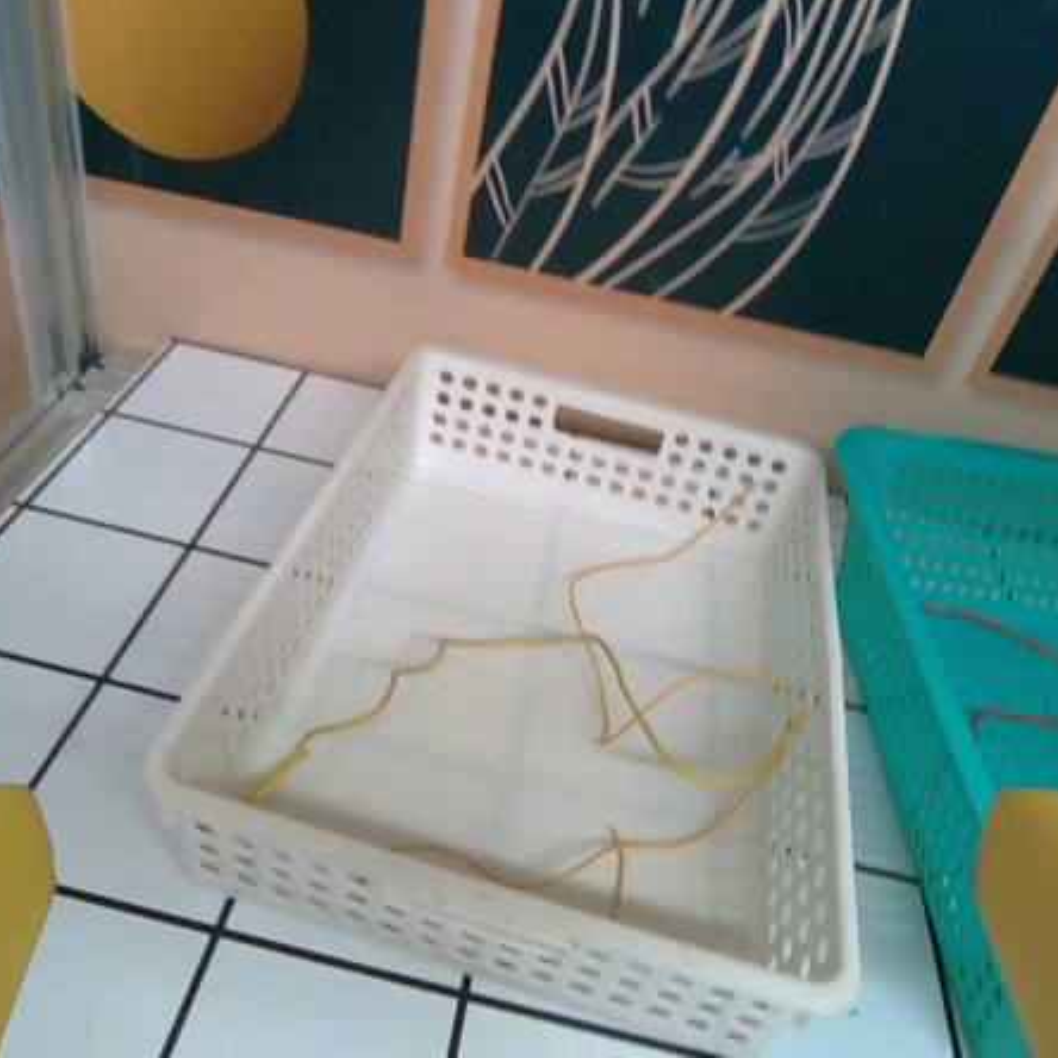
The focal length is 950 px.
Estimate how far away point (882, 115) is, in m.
0.527
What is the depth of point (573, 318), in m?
0.630
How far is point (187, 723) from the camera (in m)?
0.345
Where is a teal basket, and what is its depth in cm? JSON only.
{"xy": [899, 632], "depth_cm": 44.3}
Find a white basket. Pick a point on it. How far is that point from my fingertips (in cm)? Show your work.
Where the fingertips would meet: pixel (514, 834), depth ≈ 9.4 cm
White basket: pixel (461, 880), depth ≈ 31.6 cm
Ahead = object depth - fingertip depth = 31.6 - 9.4 = 22.2 cm
Right of the fingertips ≈ -1.5 cm
Down from the fingertips ≈ 9.6 cm
Distance = sqrt(ahead^2 + right^2 + down^2) = sqrt(22.2^2 + (-1.5)^2 + 9.6^2) = 24.2 cm
